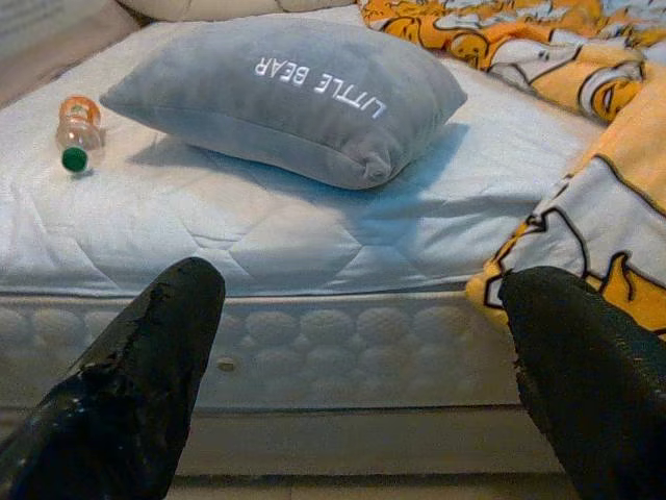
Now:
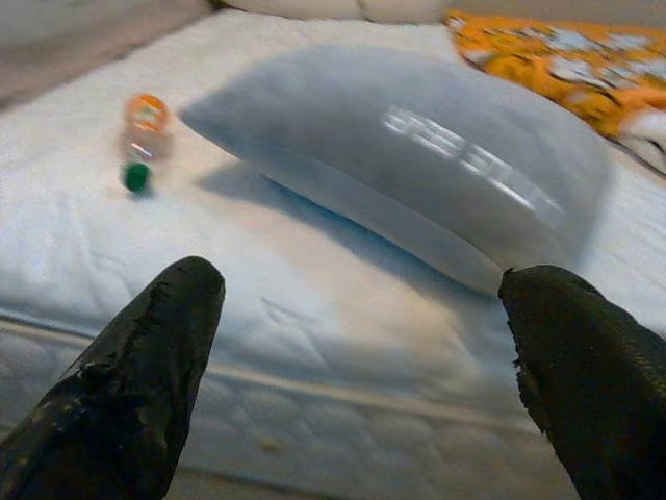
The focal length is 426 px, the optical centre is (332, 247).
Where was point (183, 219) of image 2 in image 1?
[120, 187]
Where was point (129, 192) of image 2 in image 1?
[71, 174]
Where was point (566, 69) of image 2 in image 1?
[450, 21]
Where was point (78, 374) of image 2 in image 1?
on the gripper
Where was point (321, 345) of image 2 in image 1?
[241, 259]
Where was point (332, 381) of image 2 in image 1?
[257, 288]
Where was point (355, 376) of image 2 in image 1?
[274, 280]
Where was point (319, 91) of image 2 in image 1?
[204, 56]
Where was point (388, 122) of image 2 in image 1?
[256, 69]
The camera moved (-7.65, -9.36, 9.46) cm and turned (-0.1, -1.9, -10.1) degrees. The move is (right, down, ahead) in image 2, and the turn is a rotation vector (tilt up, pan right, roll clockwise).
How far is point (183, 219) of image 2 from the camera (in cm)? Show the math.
Match in image 1: (120, 187)
Lens distortion: small
Without the rotation = (120, 187) rotated by (0.1, 1.9, 10.1) degrees = (151, 153)
Parallax in y = 153 − 219 = -66 px
Pixels from centre = 153 − 247 = -94 px
Depth = (focal length × move down − pixels from centre × move ahead) ÷ parallax = (426 × (-9.36) − (-94) × 9.46) ÷ (-66) = (-3987.36 − (-889.24)) ÷ (-66) = -3098.12 ÷ (-66) = 46.9 cm
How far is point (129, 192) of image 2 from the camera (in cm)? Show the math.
Match in image 1: (71, 174)
Lens distortion: small
Without the rotation = (71, 174) rotated by (0.1, 1.9, 10.1) degrees = (106, 132)
Parallax in y = 132 − 192 = -60 px
Pixels from centre = 132 − 247 = -115 px
Depth = (focal length × move down − pixels from centre × move ahead) ÷ parallax = (426 × (-9.36) − (-115) × 9.46) ÷ (-60) = (-3987.36 − (-1087.9)) ÷ (-60) = -2899.46 ÷ (-60) = 48.3 cm
